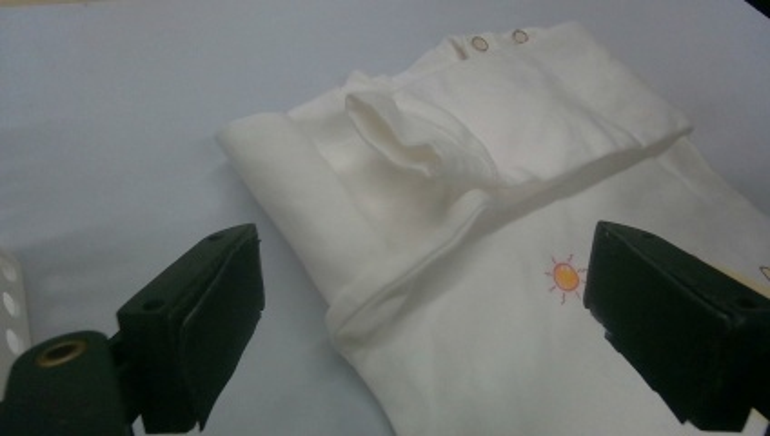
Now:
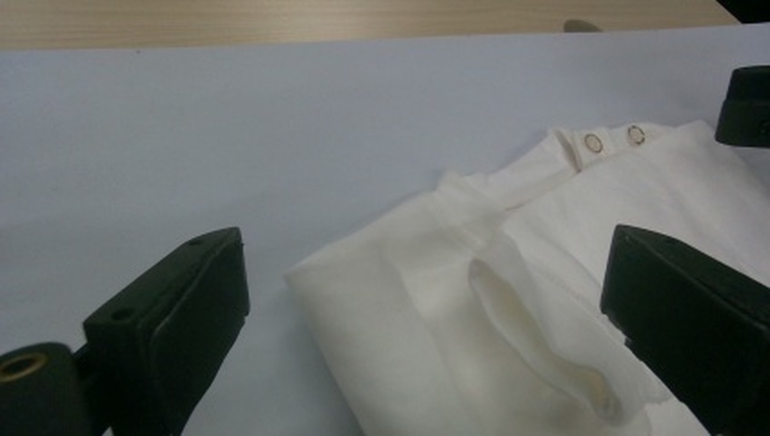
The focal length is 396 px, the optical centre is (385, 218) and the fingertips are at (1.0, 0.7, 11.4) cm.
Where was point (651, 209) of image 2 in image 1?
[523, 83]
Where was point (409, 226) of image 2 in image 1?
[321, 110]
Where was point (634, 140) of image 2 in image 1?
[518, 41]
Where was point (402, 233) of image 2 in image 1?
[317, 115]
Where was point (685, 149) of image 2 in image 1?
[560, 43]
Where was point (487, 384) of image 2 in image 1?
[388, 209]
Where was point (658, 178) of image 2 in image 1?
[536, 67]
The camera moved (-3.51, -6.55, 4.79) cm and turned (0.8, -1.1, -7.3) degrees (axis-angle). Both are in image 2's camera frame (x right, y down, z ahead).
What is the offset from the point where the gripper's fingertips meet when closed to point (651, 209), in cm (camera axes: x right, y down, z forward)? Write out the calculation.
In image 1: (523, 83)
Lens distortion: small
Corrected for the turn = (523, 83) rotated by (-0.8, 1.1, 7.3) degrees = (547, 107)
Shift in x = 547 − 651 = -104 px
Pixels from centre = 547 − 385 = 162 px
Depth = (focal length × move right − pixels from centre × move ahead) ÷ shift = (396 × (-3.51) − 162 × 4.79) ÷ (-104) = (-1389.96 − 775.98) ÷ (-104) = -2165.94 ÷ (-104) = 20.8 cm
Right of the camera ≈ 14.1 cm
Down from the camera ≈ -0.5 cm
From the fingertips = (right, down, depth) − fingertips = (14.1, -0.5, 20.8) − (1.0, 0.7, 11.4) = (13.1, -1.2, 9.4) cm
Would the fingertips close on that exact spot? no
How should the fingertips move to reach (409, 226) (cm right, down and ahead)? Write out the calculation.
In image 1: (321, 110)
Lens distortion: small
Corrected for the turn = (321, 110) rotated by (-0.8, 1.1, 7.3) degrees = (343, 109)
Shift in y = 109 − 226 = -117 px
Pixels from centre = 109 − 218 = -109 px
Depth = (focal length × move down − pixels from centre × move ahead) ÷ shift = (396 × (-6.55) − (-109) × 4.79) ÷ (-117) = (-2593.8 − (-522.11)) ÷ (-117) = -2071.69 ÷ (-117) = 17.7 cm
Right of the camera = (x − centre x) × depth ÷ focal length = (409 − 385) × 17.7 ÷ 396 = 1.1 cm
Down from the camera = (y − centre y) × depth ÷ focal length = (226 − 218) × 17.7 ÷ 396 = 0.4 cm
From the fingertips = (right, down, depth) − fingertips = (1.1, 0.4, 17.7) − (1.0, 0.7, 11.4) = (0.1, -0.3, 6.3) cm
Would the fingertips close on that exact spot? no
